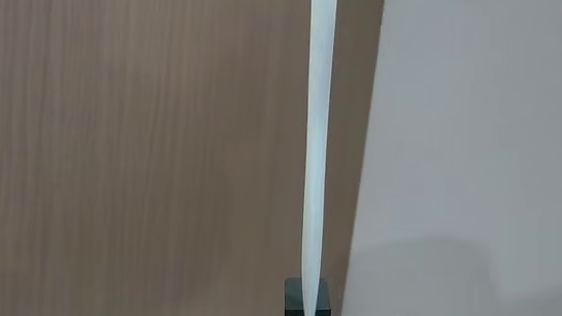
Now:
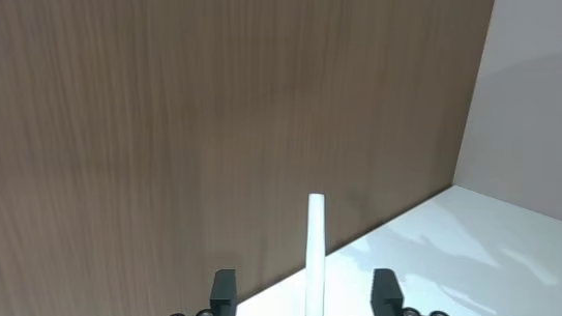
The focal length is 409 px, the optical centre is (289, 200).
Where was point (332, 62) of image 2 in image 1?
[198, 284]
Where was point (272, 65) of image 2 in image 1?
[142, 297]
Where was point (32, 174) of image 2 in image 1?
out of view
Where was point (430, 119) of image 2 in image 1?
hidden
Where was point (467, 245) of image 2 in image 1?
out of view
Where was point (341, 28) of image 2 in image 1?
[205, 257]
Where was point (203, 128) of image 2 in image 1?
out of view
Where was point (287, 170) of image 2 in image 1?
out of view
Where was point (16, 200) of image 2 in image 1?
out of view
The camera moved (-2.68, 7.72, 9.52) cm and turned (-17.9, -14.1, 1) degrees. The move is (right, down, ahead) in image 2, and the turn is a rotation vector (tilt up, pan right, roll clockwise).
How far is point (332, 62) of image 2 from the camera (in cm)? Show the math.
Match in image 1: (198, 284)
Lens distortion: small
Corrected for the turn = (198, 284) rotated by (17.9, 14.1, -1) degrees = (302, 154)
Parallax in y = 154 - 62 = 92 px
Pixels from centre = 154 - 200 = -46 px
Depth = (focal length * move down - pixels from centre * move ahead) / parallax = (409 * 7.72 - (-46) * 9.52) / 92 = (3157.48 - (-437.92)) / 92 = 3595.4 / 92 = 39.1 cm
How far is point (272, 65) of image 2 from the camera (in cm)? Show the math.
Match in image 1: (142, 297)
Lens distortion: small
Corrected for the turn = (142, 297) rotated by (17.9, 14.1, -1) degrees = (252, 167)
Parallax in y = 167 - 65 = 102 px
Pixels from centre = 167 - 200 = -33 px
Depth = (focal length * move down - pixels from centre * move ahead) / parallax = (409 * 7.72 - (-33) * 9.52) / 102 = (3157.48 - (-314.16)) / 102 = 3471.64 / 102 = 34.0 cm
